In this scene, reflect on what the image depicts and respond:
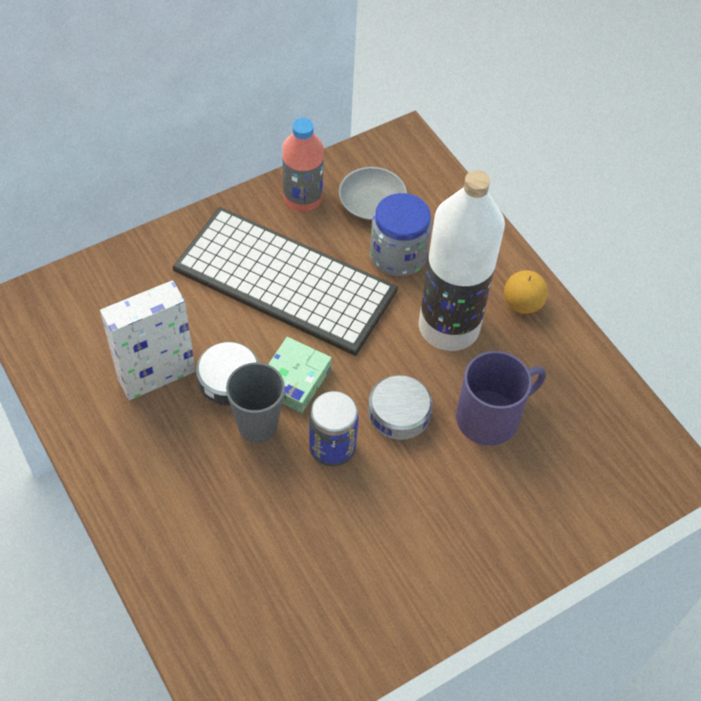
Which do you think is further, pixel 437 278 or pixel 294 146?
pixel 294 146

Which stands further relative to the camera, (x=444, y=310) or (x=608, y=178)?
(x=608, y=178)

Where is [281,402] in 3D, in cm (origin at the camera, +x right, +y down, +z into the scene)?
(-8.8, 6.5, 144.3)

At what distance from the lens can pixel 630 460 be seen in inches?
59.64

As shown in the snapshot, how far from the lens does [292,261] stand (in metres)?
1.653

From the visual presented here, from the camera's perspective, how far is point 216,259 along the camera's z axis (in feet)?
5.410

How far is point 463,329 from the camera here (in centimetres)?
155.6

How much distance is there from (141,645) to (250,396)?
100.3 cm

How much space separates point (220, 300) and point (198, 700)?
1.869 ft

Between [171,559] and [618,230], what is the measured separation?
185.9 cm

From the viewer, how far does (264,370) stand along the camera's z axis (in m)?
1.463

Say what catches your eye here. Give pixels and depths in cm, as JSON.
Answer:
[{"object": "jar", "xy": [333, 428], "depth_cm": 141.2}, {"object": "can", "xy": [220, 369], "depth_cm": 152.8}]

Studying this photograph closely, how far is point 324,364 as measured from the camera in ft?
5.072

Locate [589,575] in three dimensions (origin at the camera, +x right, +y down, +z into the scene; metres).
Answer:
(0.263, 0.248, 1.254)

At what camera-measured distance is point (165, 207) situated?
2.031m

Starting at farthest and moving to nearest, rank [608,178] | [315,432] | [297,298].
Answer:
[608,178], [297,298], [315,432]

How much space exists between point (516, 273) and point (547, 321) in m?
0.084

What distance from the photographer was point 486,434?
1.496 m
